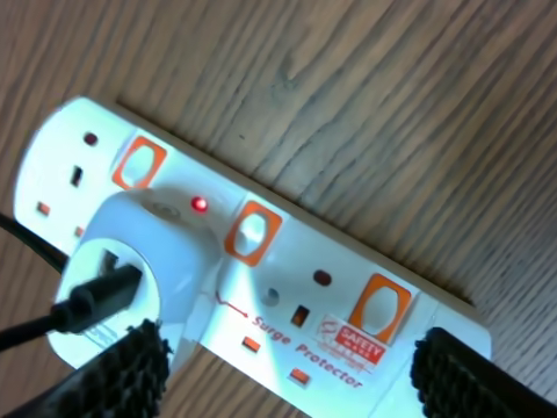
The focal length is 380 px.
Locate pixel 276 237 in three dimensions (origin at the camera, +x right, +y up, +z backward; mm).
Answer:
(0, -11, -141)

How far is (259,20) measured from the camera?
0.154 metres

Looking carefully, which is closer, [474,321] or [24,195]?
[474,321]

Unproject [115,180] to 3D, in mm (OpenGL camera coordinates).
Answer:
(-65, 11, -155)

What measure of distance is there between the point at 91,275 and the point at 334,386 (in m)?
0.093

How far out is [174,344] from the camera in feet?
0.416

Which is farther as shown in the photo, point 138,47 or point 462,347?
point 138,47

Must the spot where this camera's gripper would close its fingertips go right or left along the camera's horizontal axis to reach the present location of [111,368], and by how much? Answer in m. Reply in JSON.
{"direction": "left", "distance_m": 0.036}

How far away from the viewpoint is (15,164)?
204 millimetres

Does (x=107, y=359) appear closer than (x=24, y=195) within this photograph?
Yes

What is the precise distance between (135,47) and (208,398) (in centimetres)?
17.2

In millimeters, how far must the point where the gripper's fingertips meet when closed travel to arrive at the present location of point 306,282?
44

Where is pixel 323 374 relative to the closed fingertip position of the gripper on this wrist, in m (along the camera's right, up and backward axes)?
(0.012, -0.027, -0.045)

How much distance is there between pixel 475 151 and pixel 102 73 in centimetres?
16.7

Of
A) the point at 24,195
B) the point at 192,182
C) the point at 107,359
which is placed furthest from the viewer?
the point at 24,195

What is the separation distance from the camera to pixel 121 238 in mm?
118

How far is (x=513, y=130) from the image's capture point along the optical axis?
132mm

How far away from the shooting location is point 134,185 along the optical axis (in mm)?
153

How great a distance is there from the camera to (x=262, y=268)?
14.1 cm

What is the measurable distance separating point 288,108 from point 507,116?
0.083m

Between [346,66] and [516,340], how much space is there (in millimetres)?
127

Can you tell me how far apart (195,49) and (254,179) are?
6.2cm

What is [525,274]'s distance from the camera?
13.8cm

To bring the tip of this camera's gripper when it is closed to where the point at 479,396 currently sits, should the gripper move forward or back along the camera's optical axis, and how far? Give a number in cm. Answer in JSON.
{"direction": "back", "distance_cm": 2.8}

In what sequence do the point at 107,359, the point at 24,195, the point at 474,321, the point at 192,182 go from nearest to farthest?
the point at 107,359 < the point at 474,321 < the point at 192,182 < the point at 24,195

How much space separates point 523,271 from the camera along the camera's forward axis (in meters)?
0.138

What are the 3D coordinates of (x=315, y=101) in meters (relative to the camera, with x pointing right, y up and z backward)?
(0.015, 0.044, -0.152)
